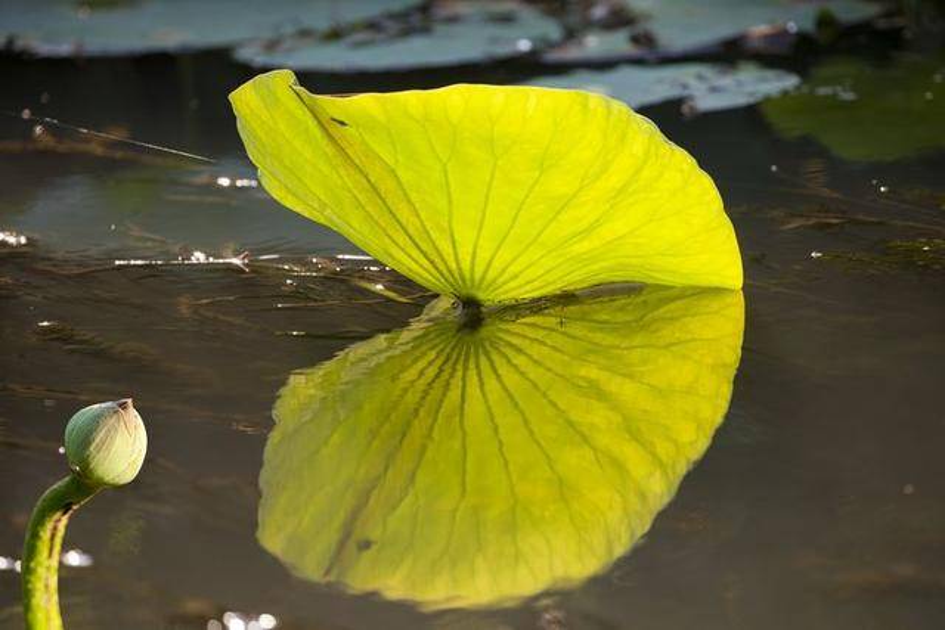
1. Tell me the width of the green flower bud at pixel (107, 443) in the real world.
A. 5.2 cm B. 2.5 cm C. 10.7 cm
A. 5.2 cm
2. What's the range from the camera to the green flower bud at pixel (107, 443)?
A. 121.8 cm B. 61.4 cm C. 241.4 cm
A. 121.8 cm
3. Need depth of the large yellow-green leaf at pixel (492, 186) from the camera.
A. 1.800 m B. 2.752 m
A. 1.800 m
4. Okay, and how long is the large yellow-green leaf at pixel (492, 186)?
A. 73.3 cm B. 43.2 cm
B. 43.2 cm
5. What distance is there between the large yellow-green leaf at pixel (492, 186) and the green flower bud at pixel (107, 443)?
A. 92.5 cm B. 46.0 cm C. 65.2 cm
C. 65.2 cm
